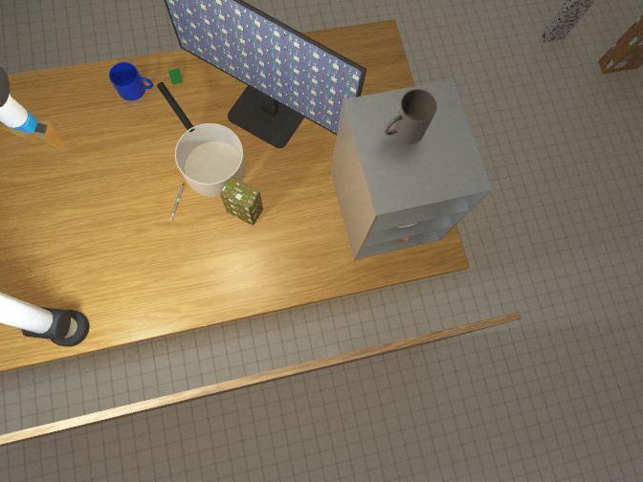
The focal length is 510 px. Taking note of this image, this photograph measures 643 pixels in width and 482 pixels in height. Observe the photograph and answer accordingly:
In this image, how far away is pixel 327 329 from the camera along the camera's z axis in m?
2.23

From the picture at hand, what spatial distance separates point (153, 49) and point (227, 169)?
4.106 ft

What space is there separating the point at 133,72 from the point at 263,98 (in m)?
0.44

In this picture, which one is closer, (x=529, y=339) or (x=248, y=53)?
(x=248, y=53)

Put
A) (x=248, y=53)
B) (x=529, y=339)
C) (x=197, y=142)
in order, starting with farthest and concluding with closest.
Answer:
(x=529, y=339) > (x=197, y=142) > (x=248, y=53)

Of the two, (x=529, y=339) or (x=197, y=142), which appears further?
(x=529, y=339)

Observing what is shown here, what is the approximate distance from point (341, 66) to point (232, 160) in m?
0.57

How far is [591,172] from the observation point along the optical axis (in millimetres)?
2494

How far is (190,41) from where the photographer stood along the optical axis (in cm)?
154.0

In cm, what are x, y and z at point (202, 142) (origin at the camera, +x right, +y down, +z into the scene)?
(-38.3, -31.7, 167.1)

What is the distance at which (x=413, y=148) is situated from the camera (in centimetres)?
121.8

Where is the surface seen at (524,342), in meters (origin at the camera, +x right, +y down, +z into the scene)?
(0.912, 0.457, 2.256)

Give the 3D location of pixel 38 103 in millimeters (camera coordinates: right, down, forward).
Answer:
(-908, -442, 1688)

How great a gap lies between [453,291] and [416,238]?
774 mm

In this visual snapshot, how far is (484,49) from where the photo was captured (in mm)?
2649

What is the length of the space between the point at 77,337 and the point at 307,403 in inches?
39.77

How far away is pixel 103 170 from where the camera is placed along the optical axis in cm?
164.0

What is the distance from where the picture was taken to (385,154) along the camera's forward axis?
1210 millimetres

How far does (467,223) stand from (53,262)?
5.614 feet

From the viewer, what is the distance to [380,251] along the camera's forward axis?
160.9 cm

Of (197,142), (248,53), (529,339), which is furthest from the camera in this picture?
(529,339)

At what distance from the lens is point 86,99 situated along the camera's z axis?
170.0 cm

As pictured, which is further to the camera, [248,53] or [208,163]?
[208,163]
